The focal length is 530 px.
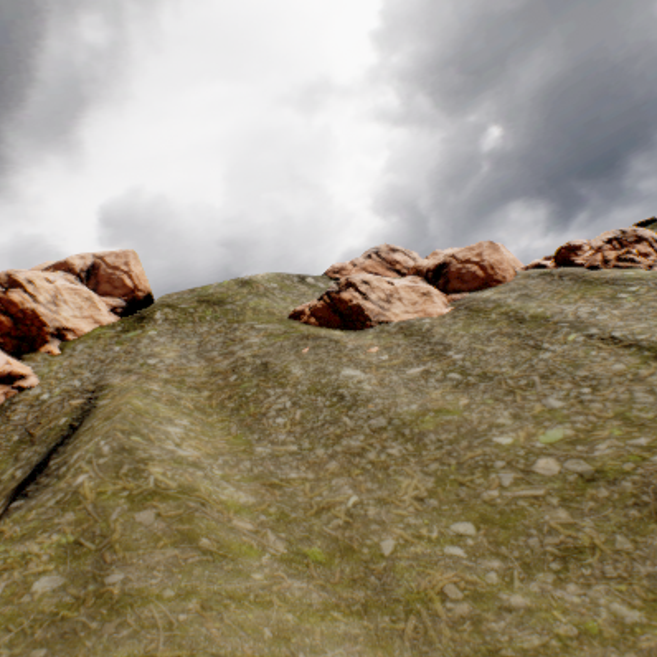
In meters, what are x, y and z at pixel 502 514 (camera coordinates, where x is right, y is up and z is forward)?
(7.75, -8.17, 24.64)

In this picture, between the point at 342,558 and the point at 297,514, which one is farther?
the point at 297,514

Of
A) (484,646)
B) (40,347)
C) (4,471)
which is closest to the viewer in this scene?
(484,646)

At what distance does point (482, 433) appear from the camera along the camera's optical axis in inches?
1218

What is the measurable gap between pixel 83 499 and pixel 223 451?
893 cm

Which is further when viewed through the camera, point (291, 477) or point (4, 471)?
point (4, 471)

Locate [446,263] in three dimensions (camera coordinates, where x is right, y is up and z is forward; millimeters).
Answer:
(13795, 7815, 61669)

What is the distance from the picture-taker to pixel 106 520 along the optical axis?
24637mm

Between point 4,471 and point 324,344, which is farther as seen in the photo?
point 324,344

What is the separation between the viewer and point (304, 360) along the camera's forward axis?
46.6 meters

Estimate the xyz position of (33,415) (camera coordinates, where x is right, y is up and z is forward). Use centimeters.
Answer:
(-2609, -749, 4744)

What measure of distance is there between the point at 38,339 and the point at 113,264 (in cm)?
1583

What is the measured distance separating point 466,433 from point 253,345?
90.4 feet

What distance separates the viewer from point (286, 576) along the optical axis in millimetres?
22332

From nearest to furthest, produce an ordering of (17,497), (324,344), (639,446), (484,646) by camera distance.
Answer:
(484,646) → (639,446) → (17,497) → (324,344)

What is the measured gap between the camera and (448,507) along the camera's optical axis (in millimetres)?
26005

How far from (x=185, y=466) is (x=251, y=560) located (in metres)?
8.20

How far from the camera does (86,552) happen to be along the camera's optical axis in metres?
23.0

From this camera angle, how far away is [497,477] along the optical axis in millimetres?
27052

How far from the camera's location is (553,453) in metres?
27.6

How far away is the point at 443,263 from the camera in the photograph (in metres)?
61.9

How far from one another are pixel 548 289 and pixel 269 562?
37782 millimetres

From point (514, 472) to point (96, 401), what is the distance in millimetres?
32898
